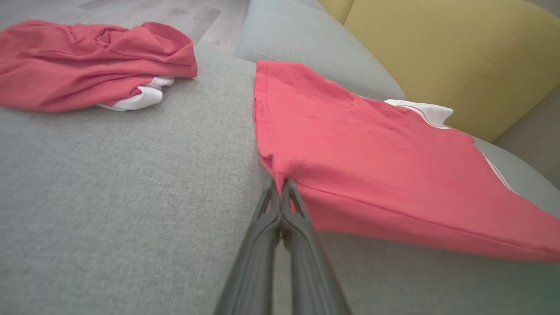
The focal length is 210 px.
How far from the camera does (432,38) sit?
0.691 m

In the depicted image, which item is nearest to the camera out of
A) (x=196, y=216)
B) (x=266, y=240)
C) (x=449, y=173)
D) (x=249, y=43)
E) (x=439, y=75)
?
(x=266, y=240)

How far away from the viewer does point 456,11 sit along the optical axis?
24.79 inches

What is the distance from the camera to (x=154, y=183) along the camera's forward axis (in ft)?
0.549

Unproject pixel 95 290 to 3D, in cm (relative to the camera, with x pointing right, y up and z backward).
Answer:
(-10.8, -7.3, -12.0)

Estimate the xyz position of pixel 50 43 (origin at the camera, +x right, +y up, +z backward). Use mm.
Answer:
(-224, 122, -193)

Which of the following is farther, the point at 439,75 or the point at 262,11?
the point at 262,11

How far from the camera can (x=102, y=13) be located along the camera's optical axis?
3.905ft

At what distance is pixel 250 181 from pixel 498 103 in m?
0.804

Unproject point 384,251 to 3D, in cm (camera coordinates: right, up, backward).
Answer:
(9.3, -7.6, -18.9)

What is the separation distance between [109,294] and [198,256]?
53 mm

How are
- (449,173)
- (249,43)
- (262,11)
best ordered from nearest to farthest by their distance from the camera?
1. (449,173)
2. (249,43)
3. (262,11)

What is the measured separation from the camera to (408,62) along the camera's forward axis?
2.526 ft

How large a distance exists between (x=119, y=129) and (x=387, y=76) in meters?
0.779

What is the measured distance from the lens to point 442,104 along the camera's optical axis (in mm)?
639

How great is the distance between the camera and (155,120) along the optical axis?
21.0cm

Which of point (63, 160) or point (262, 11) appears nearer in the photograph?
point (63, 160)

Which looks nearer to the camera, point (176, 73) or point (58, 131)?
point (58, 131)

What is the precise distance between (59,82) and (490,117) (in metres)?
0.959

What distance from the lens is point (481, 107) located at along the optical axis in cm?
60.8

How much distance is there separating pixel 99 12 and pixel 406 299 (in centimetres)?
186.1

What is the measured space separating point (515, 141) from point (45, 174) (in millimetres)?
1086

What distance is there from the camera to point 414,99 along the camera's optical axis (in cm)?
71.7
